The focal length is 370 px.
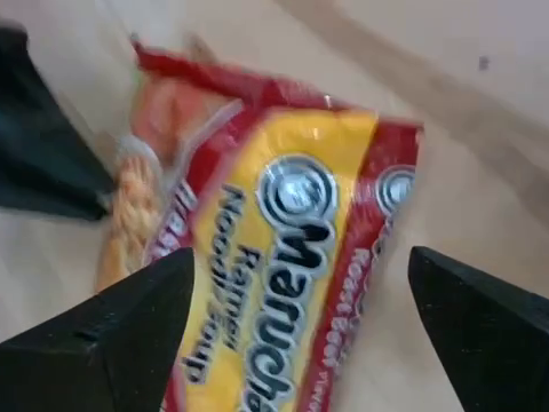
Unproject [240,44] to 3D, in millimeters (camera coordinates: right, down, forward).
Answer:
(-15, -73, 169)

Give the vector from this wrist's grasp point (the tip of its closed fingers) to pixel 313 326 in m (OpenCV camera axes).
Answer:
(0.002, 0.021, 0.011)

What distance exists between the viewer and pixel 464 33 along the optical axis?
13.0 centimetres

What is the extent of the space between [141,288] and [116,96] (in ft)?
0.509

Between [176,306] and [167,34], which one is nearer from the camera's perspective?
[176,306]

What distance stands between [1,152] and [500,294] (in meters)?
0.186

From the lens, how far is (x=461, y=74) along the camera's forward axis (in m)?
0.129

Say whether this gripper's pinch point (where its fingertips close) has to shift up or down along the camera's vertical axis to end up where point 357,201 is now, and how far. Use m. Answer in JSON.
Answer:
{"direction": "up", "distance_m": 0.020}

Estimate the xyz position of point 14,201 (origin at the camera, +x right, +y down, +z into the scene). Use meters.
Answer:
(-0.106, -0.002, 0.152)

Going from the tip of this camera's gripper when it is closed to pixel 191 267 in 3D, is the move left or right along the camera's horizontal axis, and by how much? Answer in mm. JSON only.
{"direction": "left", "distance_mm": 34}

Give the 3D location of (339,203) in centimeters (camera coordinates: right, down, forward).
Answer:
(2.0, -0.1, 11.7)

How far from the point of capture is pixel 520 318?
6.7cm

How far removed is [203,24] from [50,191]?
0.103 metres

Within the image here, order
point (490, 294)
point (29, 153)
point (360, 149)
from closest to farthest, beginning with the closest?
point (490, 294) < point (360, 149) < point (29, 153)

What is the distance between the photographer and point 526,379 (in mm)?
66

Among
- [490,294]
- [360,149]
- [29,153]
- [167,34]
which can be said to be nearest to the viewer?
[490,294]

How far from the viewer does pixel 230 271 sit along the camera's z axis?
126 millimetres

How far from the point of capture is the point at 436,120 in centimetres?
13.1

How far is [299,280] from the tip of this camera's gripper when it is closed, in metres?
0.012

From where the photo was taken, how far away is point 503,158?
0.122 m

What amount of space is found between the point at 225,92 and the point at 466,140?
8.7 cm

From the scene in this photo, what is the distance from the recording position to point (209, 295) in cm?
12.9

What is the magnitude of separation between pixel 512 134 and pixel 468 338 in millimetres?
75

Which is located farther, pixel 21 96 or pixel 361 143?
pixel 21 96

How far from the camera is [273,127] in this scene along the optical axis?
0.402 feet

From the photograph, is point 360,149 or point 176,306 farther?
point 360,149

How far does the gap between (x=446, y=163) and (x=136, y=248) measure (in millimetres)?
119
